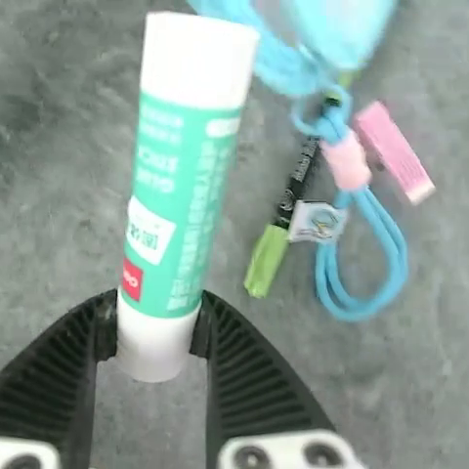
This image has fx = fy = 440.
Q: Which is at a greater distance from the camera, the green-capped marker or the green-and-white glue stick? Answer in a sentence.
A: The green-capped marker lies farther out.
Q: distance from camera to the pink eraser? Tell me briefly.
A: Around 248mm.
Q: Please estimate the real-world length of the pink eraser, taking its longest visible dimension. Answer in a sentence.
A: I make the pink eraser about 60mm.
